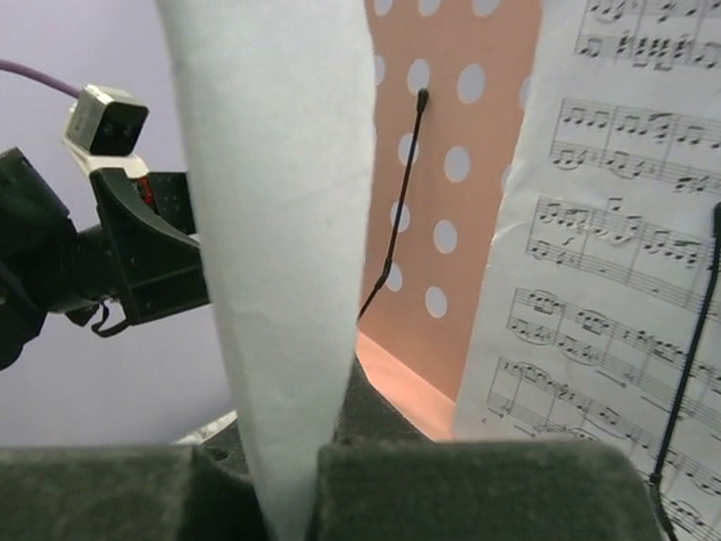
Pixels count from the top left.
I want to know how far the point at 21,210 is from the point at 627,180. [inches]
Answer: Somewhere around 15.0 inches.
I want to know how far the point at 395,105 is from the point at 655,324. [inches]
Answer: Somewhere around 7.7 inches.
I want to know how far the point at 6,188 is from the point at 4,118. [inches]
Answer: Somewhere around 14.4 inches.
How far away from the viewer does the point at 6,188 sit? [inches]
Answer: It's roughly 14.3 inches from the lens.
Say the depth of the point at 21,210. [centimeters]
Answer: The depth is 37.0 centimeters.
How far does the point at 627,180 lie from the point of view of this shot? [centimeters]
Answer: The depth is 21.1 centimeters.
